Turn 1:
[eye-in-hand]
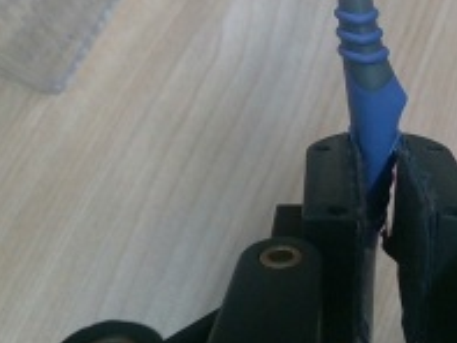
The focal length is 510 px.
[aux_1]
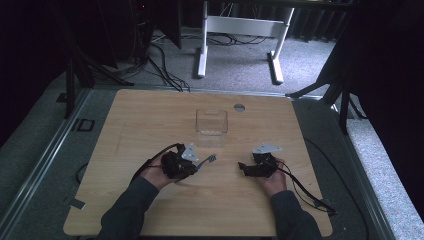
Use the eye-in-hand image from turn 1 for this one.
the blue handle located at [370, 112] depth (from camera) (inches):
3.7
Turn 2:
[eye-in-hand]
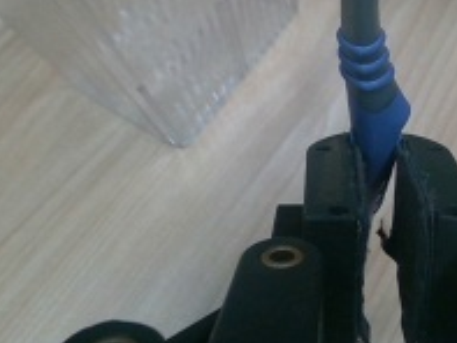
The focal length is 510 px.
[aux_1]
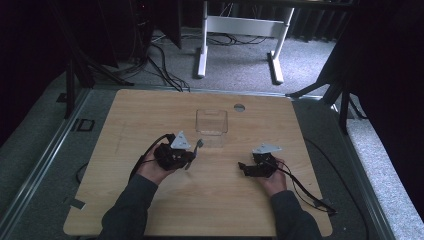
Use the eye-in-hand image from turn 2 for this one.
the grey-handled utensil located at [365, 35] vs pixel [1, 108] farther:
pixel [1, 108]
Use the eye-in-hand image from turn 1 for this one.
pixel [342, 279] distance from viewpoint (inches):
3.1
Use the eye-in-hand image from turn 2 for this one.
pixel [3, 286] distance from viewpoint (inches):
9.2
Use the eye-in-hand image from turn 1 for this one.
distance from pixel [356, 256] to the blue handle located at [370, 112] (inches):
1.2
